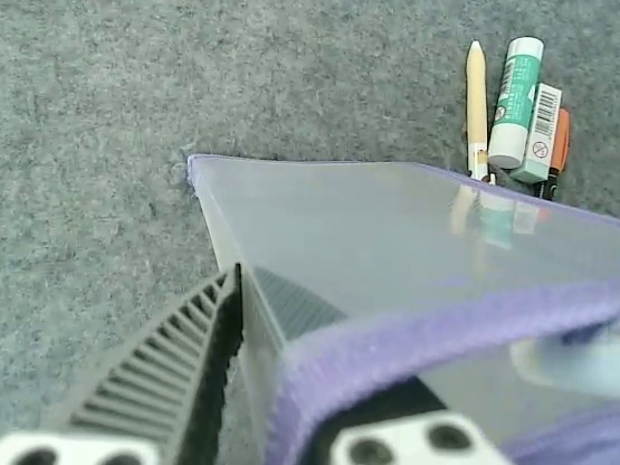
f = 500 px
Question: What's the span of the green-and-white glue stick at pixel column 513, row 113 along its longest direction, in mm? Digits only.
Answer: 83

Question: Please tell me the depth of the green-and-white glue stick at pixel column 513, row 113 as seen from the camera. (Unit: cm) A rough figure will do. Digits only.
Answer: 30

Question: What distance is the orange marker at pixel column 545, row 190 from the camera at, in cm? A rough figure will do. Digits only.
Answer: 31

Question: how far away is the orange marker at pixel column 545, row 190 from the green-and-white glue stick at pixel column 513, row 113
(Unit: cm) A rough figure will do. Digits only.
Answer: 5

